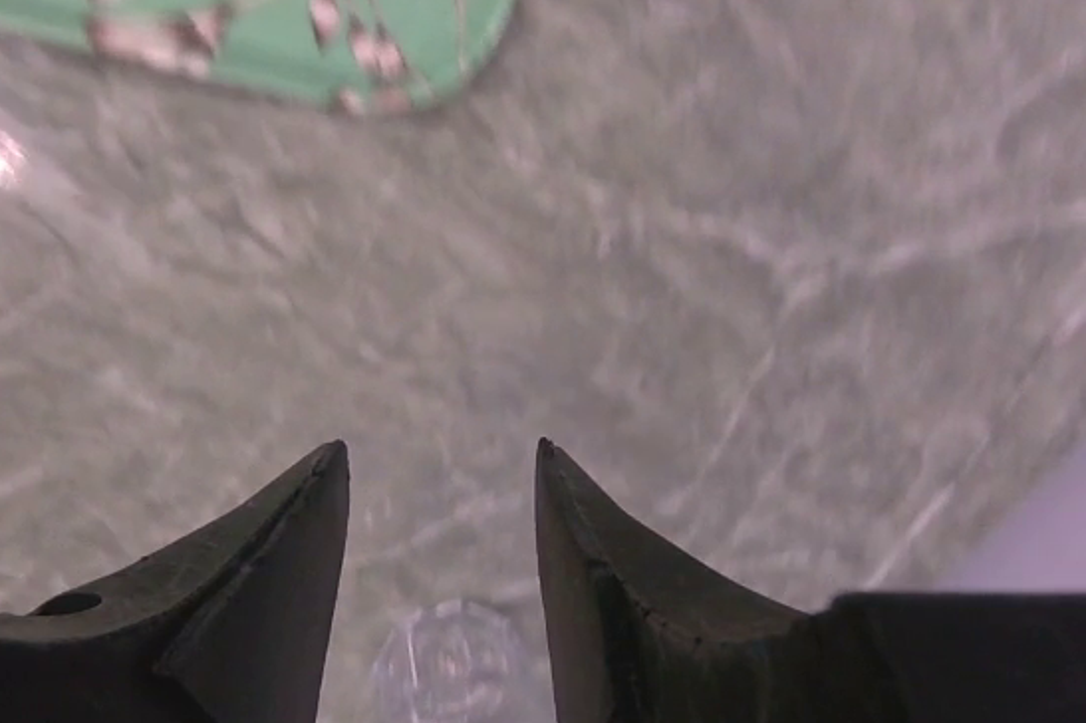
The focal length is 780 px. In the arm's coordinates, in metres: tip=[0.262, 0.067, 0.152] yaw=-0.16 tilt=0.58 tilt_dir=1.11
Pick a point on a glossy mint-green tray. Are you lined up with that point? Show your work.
Glossy mint-green tray: pixel (356, 0)
Where the gripper would land: (379, 292)
Error right in the picture ≈ -0.003 m
Error up in the picture ≈ 0.097 m
Picture right, in the arm's axes = (cos(yaw), sin(yaw)) = (cos(-0.16), sin(-0.16)) = (0.987, -0.159)
Picture up, in the arm's axes = (-sin(yaw), cos(yaw)) = (0.159, 0.987)
Move = error right × picture right + error up × picture up = -0.003 × (0.987, -0.159) + 0.097 × (0.159, 0.987) = (0.012, 0.096) m
New position = tip + move = (0.262, 0.067) + (0.012, 0.096) = (0.274, 0.163) m
Distance to move = √(0.012² + 0.096²) = 0.097 m
Lined up (within 0.02 m)? 0.097 ≥ 0.02, so no
